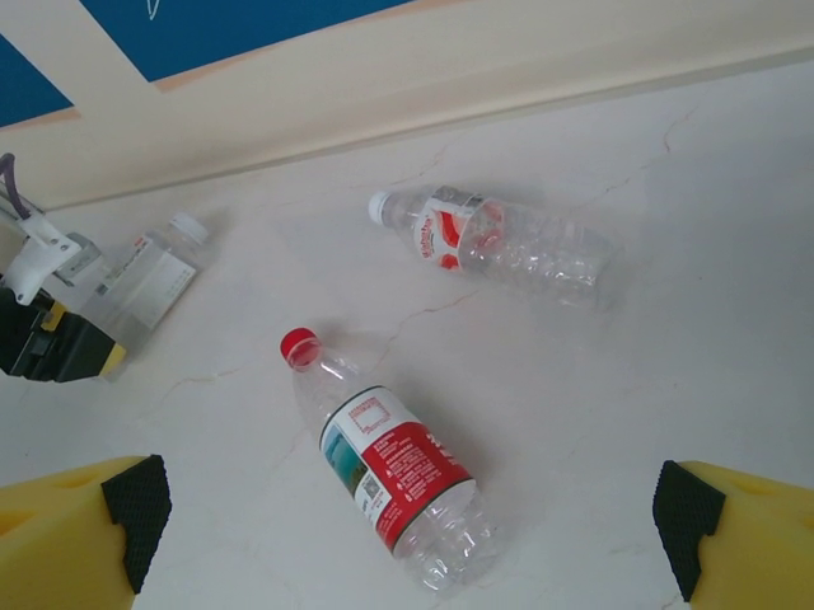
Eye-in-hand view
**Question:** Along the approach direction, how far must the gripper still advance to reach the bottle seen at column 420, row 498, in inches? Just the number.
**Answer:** 5.5

